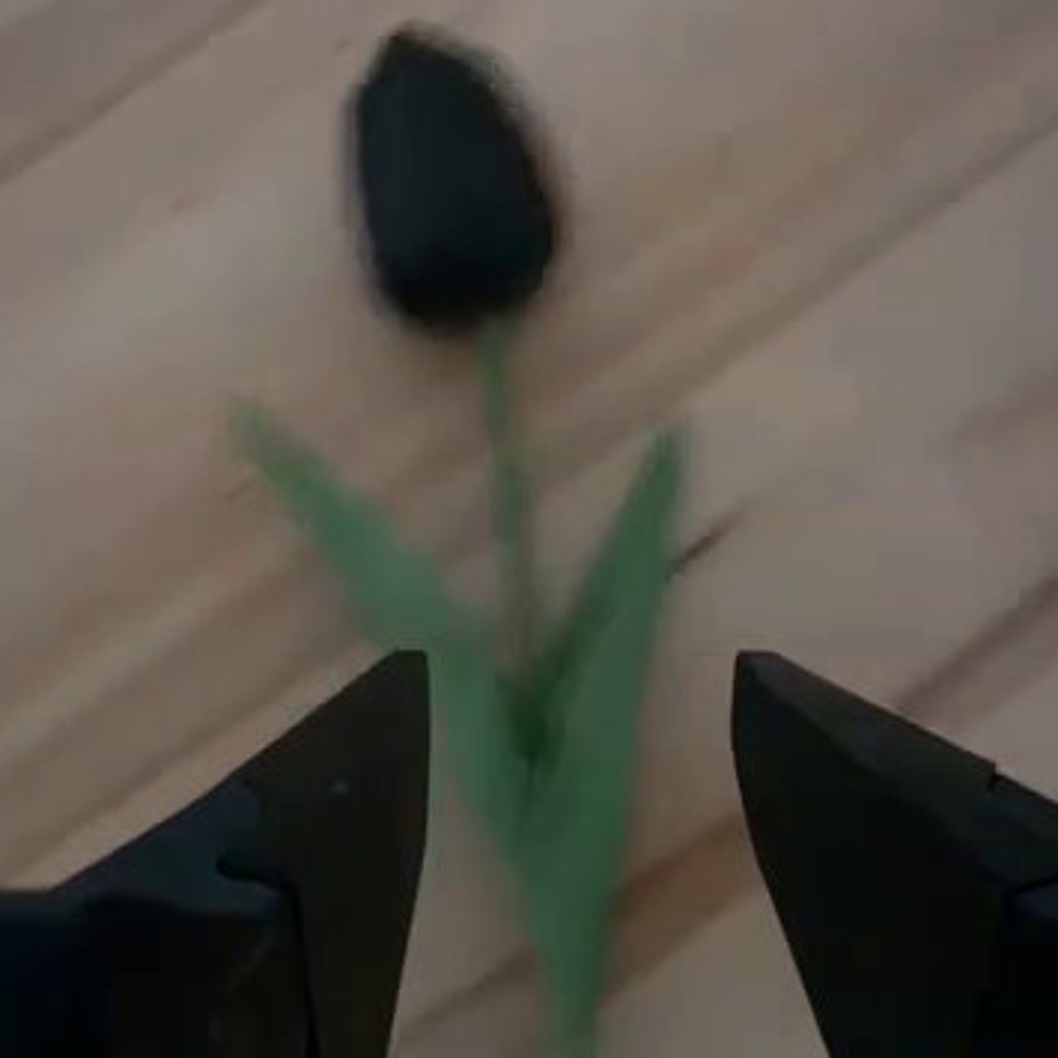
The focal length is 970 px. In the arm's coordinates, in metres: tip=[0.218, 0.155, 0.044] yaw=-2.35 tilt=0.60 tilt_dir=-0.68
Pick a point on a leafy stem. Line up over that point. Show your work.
Leafy stem: pixel (555, 737)
Where the gripper would land: (585, 722)
Gap right in the image ≈ -0.005 m
Gap up in the image ≈ -0.002 m
Image right, in the arm's axes = (cos(yaw), sin(yaw)) = (cos(-2.35), sin(-2.35)) = (-0.703, -0.711)
Image up, in the arm's axes = (-sin(yaw), cos(yaw)) = (0.711, -0.703)
Move = gap right × image right + gap up × image up = -0.005 × (-0.703, -0.711) + (-0.002) × (0.711, -0.703) = (0.002, 0.005) m
New position = tip + move = (0.218, 0.155) + (0.002, 0.005) = (0.220, 0.160) m
Distance to move = √(0.002² + 0.005²) = 0.005 m
Lined up before the move (within 0.02 m)? 0.005 < 0.02, so yes
